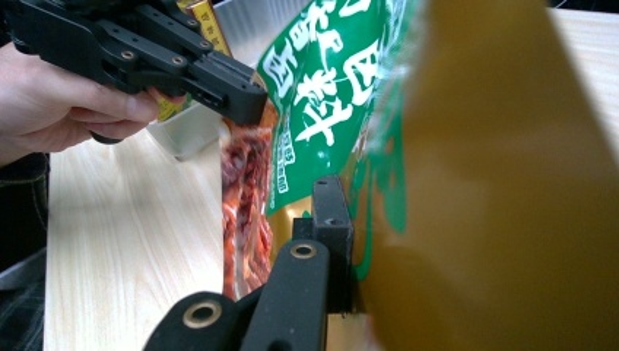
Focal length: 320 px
For the bag at (321,81) and point (97,223), which is farther from the camera? -> Point (97,223).
Which has more distance from the camera: point (78,158) or point (54,326)? -> Point (78,158).
Range to point (56,133)? -> 20.6 cm.
